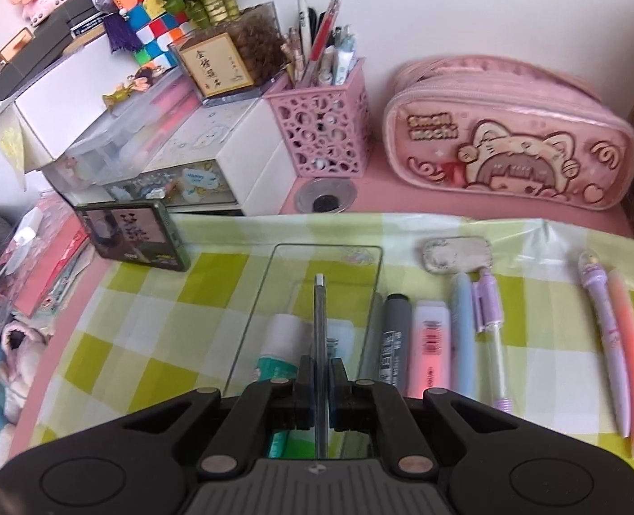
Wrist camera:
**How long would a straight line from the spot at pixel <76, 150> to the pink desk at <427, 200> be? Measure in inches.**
12.0

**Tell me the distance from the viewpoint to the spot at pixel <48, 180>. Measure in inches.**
10.5

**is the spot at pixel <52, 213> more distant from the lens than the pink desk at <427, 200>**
Yes

